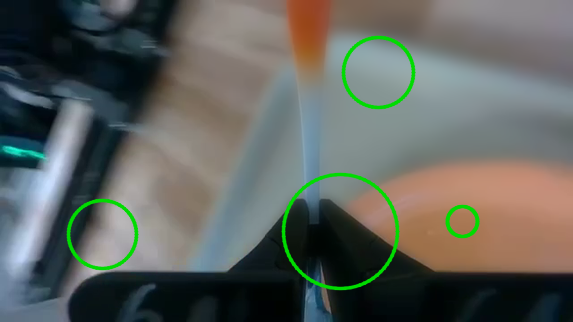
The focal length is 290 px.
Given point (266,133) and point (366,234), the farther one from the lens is point (266,133).
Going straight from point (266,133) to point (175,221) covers 16.3 centimeters.
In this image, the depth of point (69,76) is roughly 34.0 centimeters.
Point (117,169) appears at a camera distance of 41.5 centimeters.
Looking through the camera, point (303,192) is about 25.8 centimeters away.
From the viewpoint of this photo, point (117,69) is 37.0 centimeters away.
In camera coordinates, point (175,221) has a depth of 34.0 centimeters.
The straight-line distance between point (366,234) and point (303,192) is 18.3 centimeters.
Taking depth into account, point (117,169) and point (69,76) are 13.5 centimeters apart.
